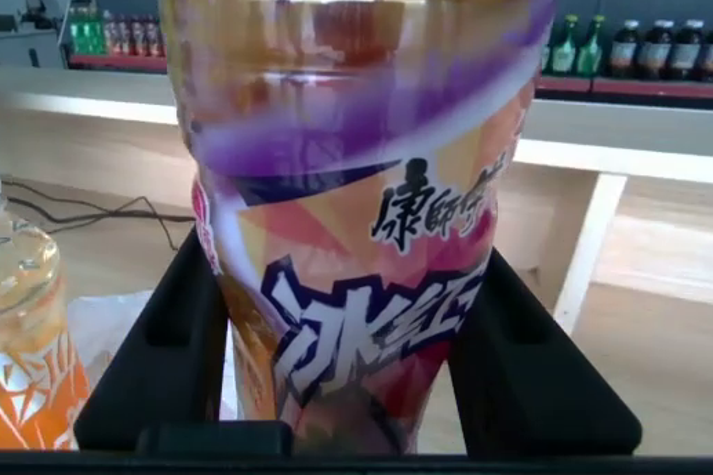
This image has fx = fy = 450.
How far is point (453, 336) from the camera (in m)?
0.092
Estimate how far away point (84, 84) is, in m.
0.522
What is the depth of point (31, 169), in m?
0.679
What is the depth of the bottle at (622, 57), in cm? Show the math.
Physical span ≈ 19.9 cm
Edge pixels: (619, 78), (629, 19)
Span in the image = √((629 − 619)² + (78 − 19)²) = 60 px
Distance from the camera = focal length × physical span ÷ span in the image = 450 × 19.9 ÷ 60 = 149.2 cm
